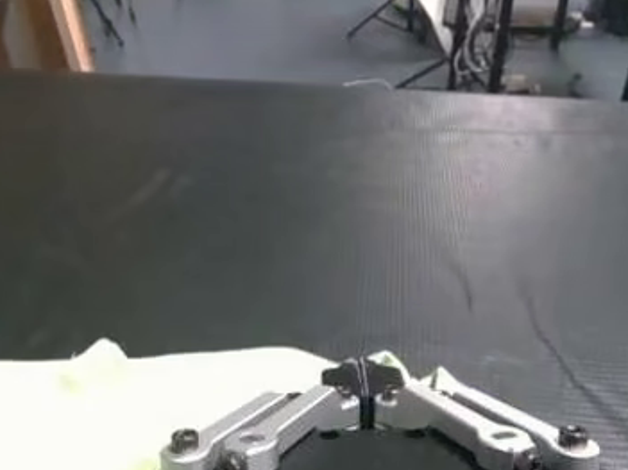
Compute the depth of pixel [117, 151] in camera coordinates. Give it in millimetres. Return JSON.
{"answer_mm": 400}
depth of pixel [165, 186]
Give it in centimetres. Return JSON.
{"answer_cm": 36.2}
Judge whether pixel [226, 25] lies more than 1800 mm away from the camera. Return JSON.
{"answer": true}
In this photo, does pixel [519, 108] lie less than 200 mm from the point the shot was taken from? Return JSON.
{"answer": false}
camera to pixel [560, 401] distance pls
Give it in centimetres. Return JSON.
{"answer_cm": 22.5}
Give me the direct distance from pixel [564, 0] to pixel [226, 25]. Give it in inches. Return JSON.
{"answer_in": 72.5}
